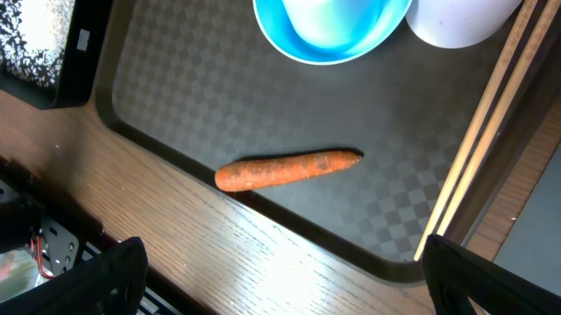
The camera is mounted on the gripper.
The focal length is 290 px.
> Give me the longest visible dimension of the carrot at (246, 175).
13.2 cm
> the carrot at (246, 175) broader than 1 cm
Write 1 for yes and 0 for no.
1
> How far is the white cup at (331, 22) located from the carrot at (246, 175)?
14.3 cm
